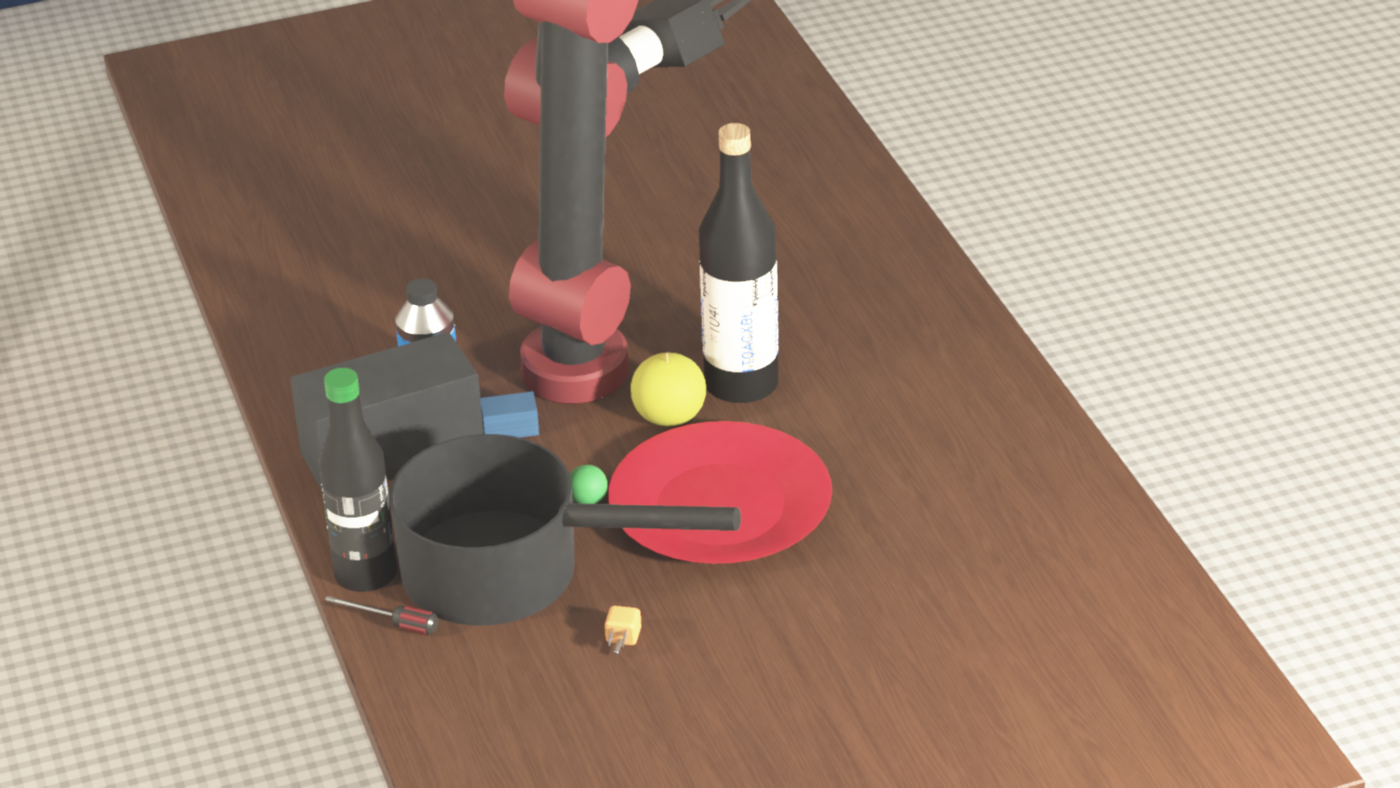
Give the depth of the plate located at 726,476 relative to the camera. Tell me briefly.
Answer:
It's 303 centimetres away.
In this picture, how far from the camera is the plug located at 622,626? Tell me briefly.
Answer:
Estimated at 283 centimetres.
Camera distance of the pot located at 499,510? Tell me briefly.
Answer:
The pot located at 499,510 sits about 299 centimetres away.
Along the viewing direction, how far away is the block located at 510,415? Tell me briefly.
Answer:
Around 307 centimetres.
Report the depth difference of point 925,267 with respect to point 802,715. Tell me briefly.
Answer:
Point 925,267 sits 54 centimetres further back.
